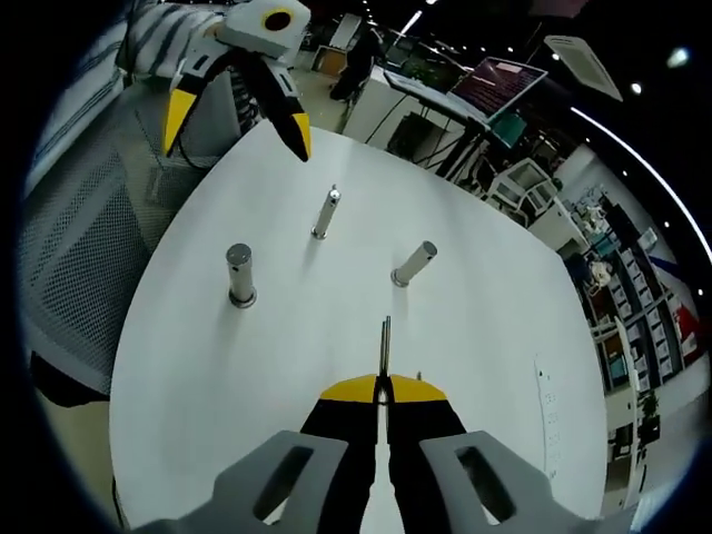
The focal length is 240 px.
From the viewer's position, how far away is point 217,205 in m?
0.230

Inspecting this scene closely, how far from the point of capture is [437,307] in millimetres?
291

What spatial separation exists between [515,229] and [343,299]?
2.046 ft

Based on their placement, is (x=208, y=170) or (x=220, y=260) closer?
(x=220, y=260)

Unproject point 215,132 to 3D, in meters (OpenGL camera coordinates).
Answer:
(-0.243, 0.218, -0.260)

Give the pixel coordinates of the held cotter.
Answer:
(386, 346)

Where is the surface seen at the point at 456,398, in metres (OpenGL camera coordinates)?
(0.097, -0.144, -0.228)

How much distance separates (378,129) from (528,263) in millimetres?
1677

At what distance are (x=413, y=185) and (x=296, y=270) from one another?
319 millimetres

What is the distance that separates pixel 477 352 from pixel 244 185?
0.382 metres

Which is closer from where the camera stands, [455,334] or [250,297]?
[250,297]

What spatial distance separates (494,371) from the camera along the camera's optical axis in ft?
0.902

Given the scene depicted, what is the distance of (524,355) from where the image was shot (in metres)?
0.323

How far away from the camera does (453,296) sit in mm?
316

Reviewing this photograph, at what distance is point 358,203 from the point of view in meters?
0.339

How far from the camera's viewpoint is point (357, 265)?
0.891 feet

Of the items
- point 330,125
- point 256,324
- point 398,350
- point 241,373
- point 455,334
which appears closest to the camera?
point 241,373

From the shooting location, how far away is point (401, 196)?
40.2 cm
